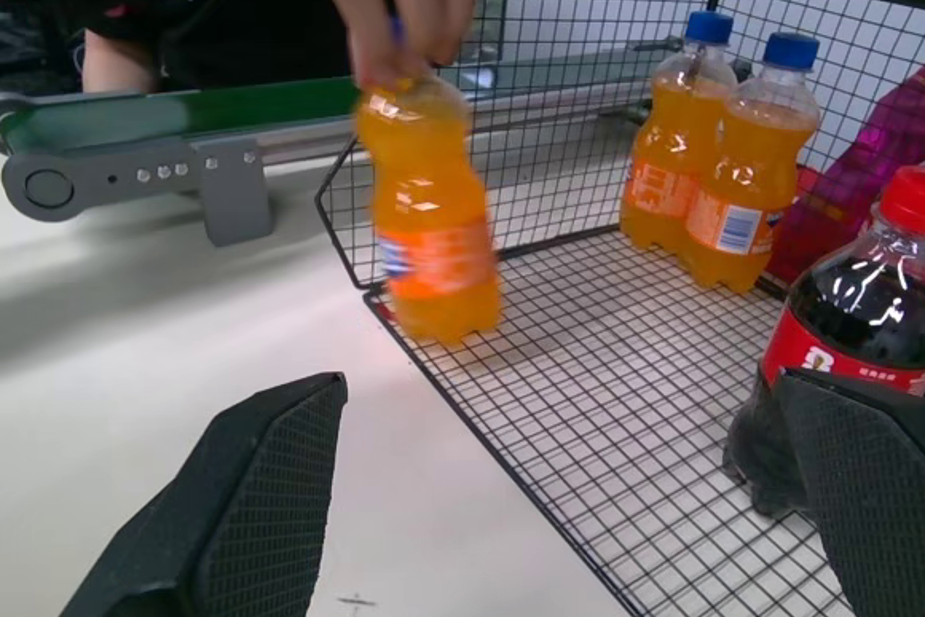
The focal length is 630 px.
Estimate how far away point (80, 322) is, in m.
0.347
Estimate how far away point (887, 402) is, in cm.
7.6
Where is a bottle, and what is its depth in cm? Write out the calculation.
Pixel: (429, 230)
Opposite edges: (407, 79), (451, 343)
Size in the image = sqrt((451 - 407)^2 + (343 - 79)^2) = 268 px
True size: about 13.4 cm
Distance from the camera = focal length * true size / size in the image = 630 * 13.4 / 268 = 31.5 cm
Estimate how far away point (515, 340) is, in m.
0.372
